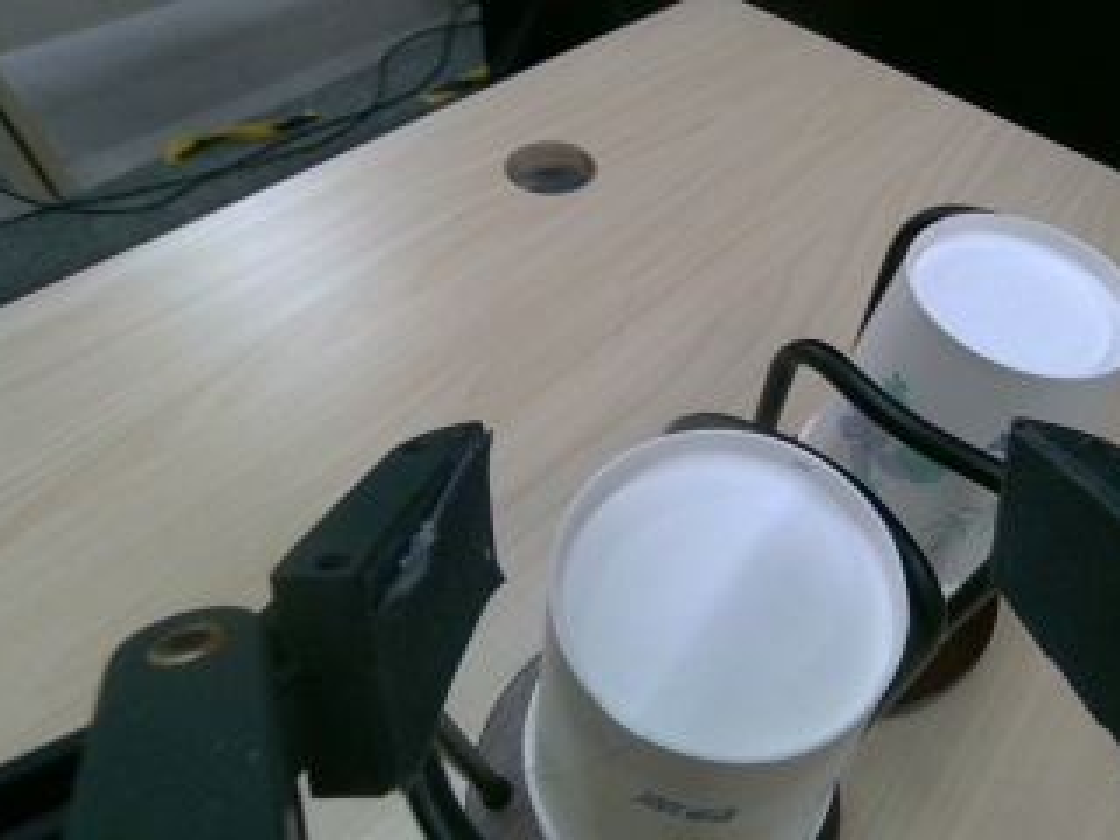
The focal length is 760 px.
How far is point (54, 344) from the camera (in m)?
0.312
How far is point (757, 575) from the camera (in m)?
0.126
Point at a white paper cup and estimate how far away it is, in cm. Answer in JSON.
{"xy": [726, 638], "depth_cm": 11.9}
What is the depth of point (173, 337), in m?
0.320
